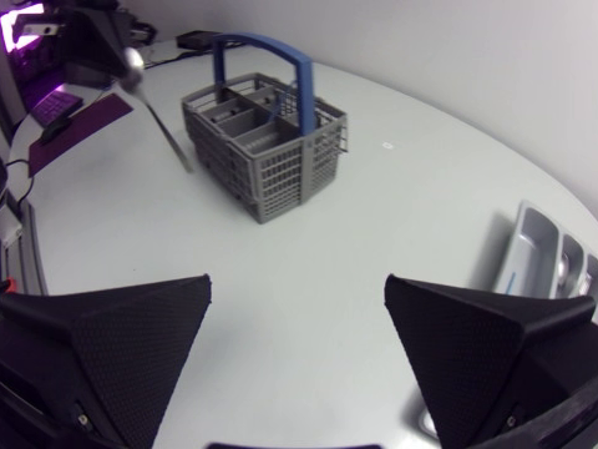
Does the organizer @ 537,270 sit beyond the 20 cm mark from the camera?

yes

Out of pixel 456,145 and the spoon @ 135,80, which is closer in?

spoon @ 135,80

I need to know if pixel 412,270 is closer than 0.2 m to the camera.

no

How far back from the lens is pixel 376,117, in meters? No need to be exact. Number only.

0.57

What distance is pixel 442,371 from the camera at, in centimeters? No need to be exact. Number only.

6

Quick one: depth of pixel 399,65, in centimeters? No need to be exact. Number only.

63

